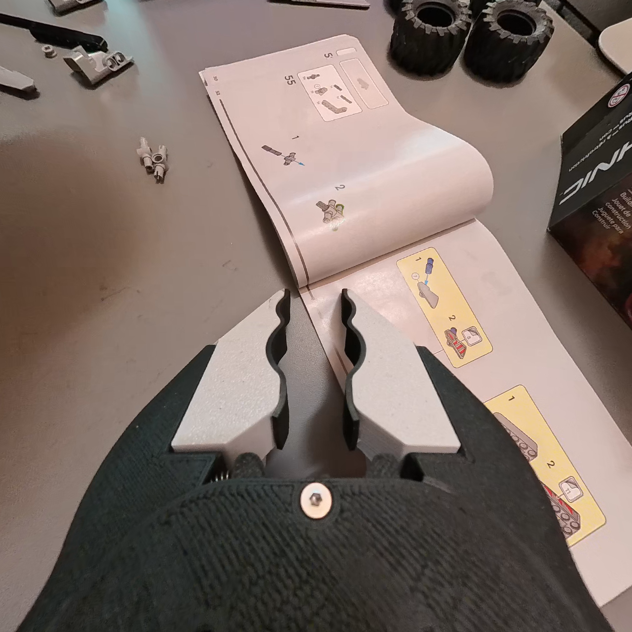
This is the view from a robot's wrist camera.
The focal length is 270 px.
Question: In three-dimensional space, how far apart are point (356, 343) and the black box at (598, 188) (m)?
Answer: Approximately 0.169 m.

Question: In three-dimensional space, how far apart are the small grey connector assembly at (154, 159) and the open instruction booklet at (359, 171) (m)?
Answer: Approximately 0.133 m.

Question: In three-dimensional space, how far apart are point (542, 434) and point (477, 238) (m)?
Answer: Approximately 0.117 m.

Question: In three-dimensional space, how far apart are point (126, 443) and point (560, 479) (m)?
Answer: Approximately 0.190 m.

